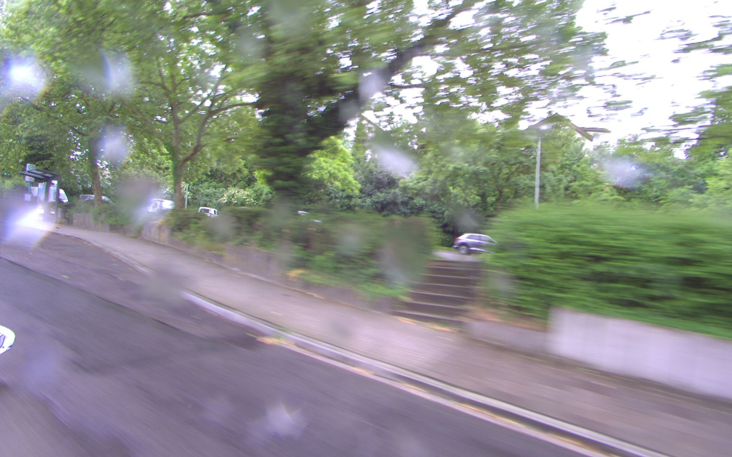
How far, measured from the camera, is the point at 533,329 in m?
5.76

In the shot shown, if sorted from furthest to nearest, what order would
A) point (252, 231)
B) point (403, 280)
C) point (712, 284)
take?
point (252, 231)
point (403, 280)
point (712, 284)

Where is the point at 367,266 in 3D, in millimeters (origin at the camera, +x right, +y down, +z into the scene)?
(-5, 533, 7612)

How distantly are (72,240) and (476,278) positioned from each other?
1543 cm

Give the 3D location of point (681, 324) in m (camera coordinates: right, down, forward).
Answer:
(4.16, 1.09, 4.98)

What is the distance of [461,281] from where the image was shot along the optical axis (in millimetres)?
7626

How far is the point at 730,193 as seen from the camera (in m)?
30.3

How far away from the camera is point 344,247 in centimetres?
788

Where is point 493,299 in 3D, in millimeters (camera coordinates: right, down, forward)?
(2268, 1058, 6760)

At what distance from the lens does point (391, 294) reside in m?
7.27

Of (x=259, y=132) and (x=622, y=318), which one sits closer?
(x=622, y=318)

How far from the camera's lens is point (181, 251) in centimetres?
1354

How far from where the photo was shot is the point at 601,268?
5.43 m

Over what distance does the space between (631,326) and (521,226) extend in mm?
2004

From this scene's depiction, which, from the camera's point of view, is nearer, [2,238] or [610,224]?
[610,224]

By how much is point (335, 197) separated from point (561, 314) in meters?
42.8

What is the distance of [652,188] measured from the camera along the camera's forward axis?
47193 mm

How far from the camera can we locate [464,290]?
23.9 ft

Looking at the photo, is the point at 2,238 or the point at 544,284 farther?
the point at 2,238

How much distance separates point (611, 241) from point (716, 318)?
1.54 m

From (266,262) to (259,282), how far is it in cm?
57

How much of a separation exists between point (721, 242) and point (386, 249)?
5110 millimetres

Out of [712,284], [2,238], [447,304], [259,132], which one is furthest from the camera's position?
[2,238]
